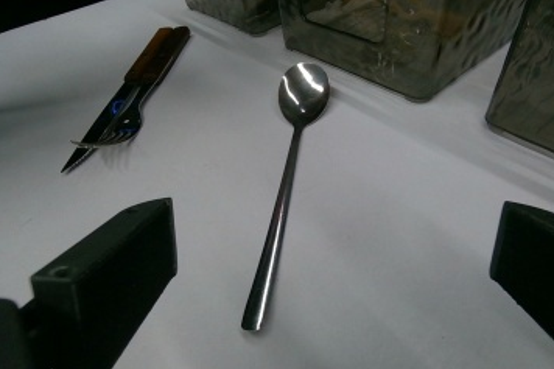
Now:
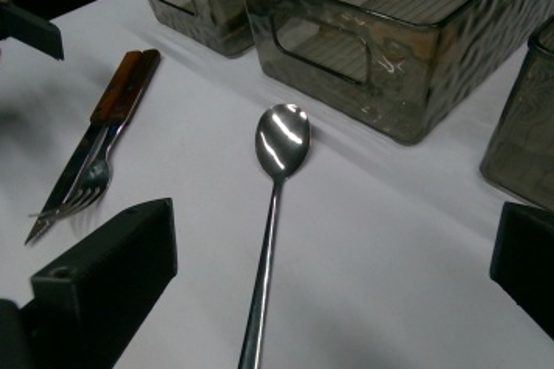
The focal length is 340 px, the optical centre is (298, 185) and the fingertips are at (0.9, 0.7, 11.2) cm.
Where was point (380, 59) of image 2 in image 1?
[396, 19]
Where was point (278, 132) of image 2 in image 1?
[301, 80]
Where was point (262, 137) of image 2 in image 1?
[285, 86]
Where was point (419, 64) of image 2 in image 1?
[431, 23]
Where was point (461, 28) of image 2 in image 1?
out of view
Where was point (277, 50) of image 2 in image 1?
[302, 21]
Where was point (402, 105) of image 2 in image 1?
[414, 61]
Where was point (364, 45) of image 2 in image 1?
[384, 5]
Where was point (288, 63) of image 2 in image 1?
[311, 34]
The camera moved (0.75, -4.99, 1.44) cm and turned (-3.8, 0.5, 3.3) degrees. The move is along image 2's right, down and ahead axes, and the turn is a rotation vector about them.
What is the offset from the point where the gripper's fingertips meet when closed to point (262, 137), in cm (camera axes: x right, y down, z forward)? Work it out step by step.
In image 1: (285, 86)
Lens distortion: small
Without the rotation = (285, 86) rotated by (3.8, -0.5, -3.3) degrees = (275, 62)
Parallax in y = 62 − 137 = -75 px
Pixels from centre = 62 − 185 = -123 px
Depth = (focal length × move down − pixels from centre × move ahead) ÷ parallax = (340 × (-4.99) − (-123) × 1.44) ÷ (-75) = (-1696.6 − (-177.12)) ÷ (-75) = -1519.48 ÷ (-75) = 20.3 cm
Right of the camera = (x − centre x) × depth ÷ focal length = (262 − 298) × 20.3 ÷ 340 = -2.1 cm
Down from the camera = (y − centre y) × depth ÷ focal length = (137 − 185) × 20.3 ÷ 340 = -2.9 cm
From the fingertips = (right, down, depth) − fingertips = (-2.1, -2.9, 20.3) − (0.9, 0.7, 11.2) = (-3.0, -3.6, 9.1) cm
Would the fingertips close on that exact spot? no
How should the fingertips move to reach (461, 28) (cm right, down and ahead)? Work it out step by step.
In image 1: out of view, so can't triangulate
Depth by eye ≈ 16.5 cm
Right of the camera = (x − centre x) × depth ÷ focal length = (461 − 298) × 16.5 ÷ 340 = 7.9 cm
Down from the camera = (y − centre y) × depth ÷ focal length = (28 − 185) × 16.5 ÷ 340 = -7.6 cm
From the fingertips = (right, down, depth) − fingertips = (7.9, -7.6, 16.5) − (0.9, 0.7, 11.2) = (7.0, -8.3, 5.3) cm
Would the fingertips close on that exact spot? no
